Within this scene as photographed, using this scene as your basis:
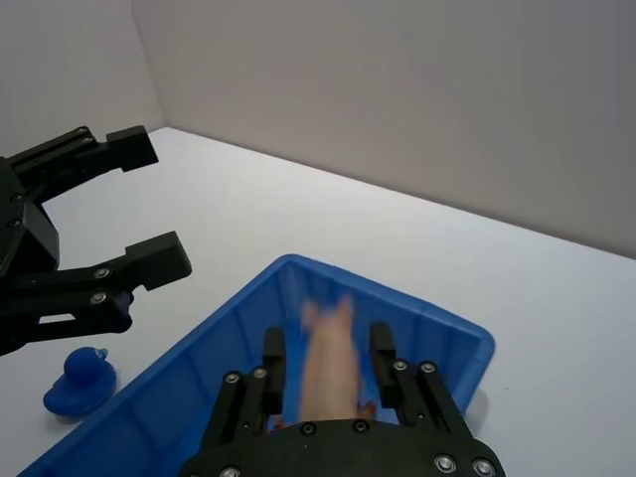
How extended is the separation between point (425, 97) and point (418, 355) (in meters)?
0.30

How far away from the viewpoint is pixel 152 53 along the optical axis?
2.400 feet

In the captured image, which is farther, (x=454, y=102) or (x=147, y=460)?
(x=454, y=102)

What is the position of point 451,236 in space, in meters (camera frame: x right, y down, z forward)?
(0.155, -0.003, 0.447)

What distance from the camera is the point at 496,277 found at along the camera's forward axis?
0.39 metres

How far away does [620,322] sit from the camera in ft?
1.09

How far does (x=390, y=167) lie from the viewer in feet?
1.73

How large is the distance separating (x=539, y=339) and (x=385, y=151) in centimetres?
29.5

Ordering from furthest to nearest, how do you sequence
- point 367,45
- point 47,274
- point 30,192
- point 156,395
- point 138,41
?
point 138,41 > point 367,45 > point 156,395 > point 30,192 > point 47,274

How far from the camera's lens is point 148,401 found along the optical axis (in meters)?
0.25

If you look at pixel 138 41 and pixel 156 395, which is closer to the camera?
pixel 156 395

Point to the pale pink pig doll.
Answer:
(328,362)

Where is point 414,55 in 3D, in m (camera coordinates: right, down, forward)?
(0.109, -0.202, 0.427)

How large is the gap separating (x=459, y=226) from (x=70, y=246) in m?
0.49

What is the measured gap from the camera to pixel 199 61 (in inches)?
25.90

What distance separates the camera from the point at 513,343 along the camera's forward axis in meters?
0.33

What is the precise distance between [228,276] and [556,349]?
31.7cm

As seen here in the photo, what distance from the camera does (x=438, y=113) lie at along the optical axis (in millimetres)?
445

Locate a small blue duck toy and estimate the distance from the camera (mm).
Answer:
[79, 383], 305 mm
